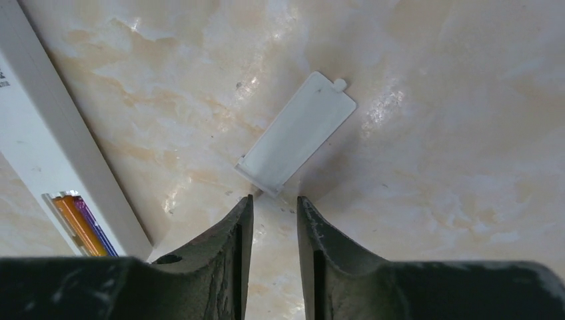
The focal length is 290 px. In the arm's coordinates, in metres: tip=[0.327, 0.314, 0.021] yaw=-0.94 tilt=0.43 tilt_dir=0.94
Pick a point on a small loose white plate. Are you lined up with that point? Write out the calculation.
Small loose white plate: at (297, 133)
Spot straight below the gripper: (275, 198)
Error right in the picture ≈ 0.010 m
Error up in the picture ≈ 0.037 m
Picture right, in the arm's axes = (cos(yaw), sin(yaw)) = (cos(-0.94), sin(-0.94)) = (0.590, -0.808)
Picture up, in the arm's axes = (-sin(yaw), cos(yaw)) = (0.808, 0.590)
Move = error right × picture right + error up × picture up = 0.010 × (0.590, -0.808) + 0.037 × (0.808, 0.590) = (0.036, 0.014) m
Goal = tip + move = (0.327, 0.314) + (0.036, 0.014) = (0.363, 0.328) m
Length of the move = √(0.036² + 0.014²) = 0.039 m
Lined up (within 0.02 m)? 0.039 ≥ 0.02, so no
